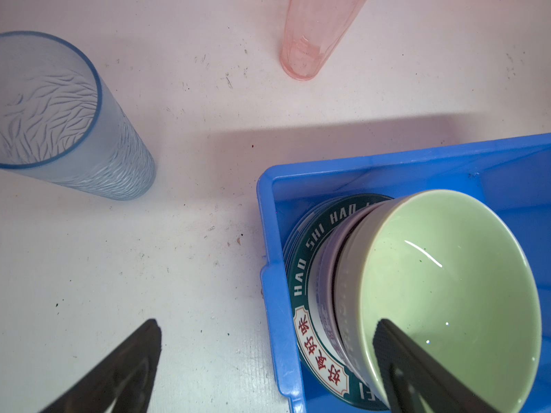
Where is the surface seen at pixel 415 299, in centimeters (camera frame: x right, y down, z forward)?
(12.7, 8.0, 21.7)

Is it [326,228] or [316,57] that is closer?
[326,228]

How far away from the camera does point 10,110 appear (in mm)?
159

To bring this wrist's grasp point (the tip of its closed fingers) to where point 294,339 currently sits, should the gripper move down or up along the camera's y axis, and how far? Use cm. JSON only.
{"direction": "down", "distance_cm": 4.6}

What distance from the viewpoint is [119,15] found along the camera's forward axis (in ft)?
0.956

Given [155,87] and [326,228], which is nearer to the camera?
[326,228]

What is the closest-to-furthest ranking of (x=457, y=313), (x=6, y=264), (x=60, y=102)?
(x=60, y=102)
(x=457, y=313)
(x=6, y=264)

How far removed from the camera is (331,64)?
0.343 meters

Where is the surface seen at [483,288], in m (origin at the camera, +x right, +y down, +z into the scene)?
(0.173, 0.064, 0.199)

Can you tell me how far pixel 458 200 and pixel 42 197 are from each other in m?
0.397

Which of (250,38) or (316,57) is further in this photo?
(250,38)

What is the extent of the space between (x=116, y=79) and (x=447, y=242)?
39.6cm

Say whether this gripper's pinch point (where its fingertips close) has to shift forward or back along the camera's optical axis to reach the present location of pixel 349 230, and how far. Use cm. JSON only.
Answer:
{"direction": "forward", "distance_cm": 10.1}

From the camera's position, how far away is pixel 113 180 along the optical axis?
191mm

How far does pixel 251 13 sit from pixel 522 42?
1.623ft

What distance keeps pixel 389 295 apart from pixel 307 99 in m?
0.251

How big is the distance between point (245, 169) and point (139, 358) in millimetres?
234

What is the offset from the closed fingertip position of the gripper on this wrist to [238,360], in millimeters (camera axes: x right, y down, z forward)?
(-38, 110, 163)

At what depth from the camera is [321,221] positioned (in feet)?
0.814

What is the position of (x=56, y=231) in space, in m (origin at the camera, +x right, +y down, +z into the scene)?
(-0.236, 0.025, 0.241)

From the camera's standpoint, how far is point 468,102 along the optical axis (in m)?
0.383

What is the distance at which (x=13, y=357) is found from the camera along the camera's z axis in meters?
0.219

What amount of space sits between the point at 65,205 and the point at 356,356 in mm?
312

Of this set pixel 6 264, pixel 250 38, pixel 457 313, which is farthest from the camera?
pixel 250 38

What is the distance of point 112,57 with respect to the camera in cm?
28.1

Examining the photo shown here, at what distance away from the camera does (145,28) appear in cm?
29.6

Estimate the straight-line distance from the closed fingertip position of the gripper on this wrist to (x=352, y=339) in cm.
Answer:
8.3
